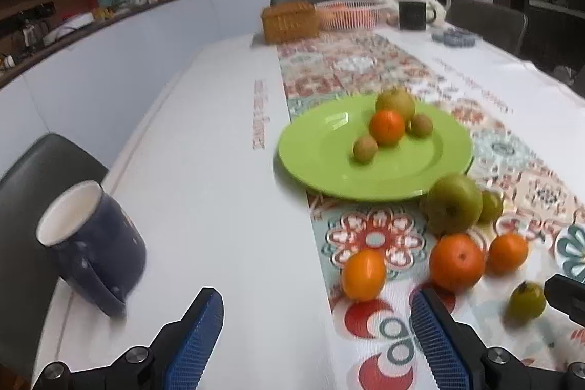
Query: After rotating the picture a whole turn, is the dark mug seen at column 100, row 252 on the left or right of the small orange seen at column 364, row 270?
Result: left
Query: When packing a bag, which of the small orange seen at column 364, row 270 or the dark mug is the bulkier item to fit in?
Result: the dark mug
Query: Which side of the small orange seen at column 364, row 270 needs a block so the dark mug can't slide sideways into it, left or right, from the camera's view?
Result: left
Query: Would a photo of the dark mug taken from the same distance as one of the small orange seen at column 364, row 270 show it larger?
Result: yes
